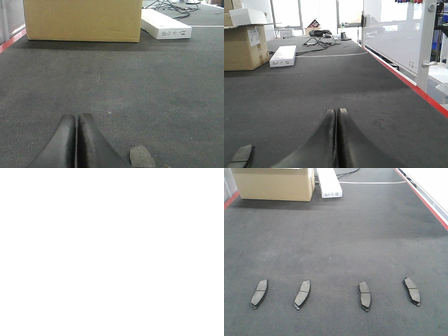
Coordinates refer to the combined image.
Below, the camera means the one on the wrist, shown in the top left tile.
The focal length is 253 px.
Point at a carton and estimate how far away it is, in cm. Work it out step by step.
Location: (83, 7)
Endpoints: (23, 7), (141, 9)
Size in pixels = √((141 - 23)² + (9 - 7)²) = 118 px
Actual size ≈ 44.2 cm
Depth = focal length · actual size / size in pixels = 253 · 44.2 / 118 = 94.8 cm
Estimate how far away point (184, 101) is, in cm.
52.7
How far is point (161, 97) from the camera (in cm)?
54.4
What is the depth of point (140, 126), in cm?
44.4
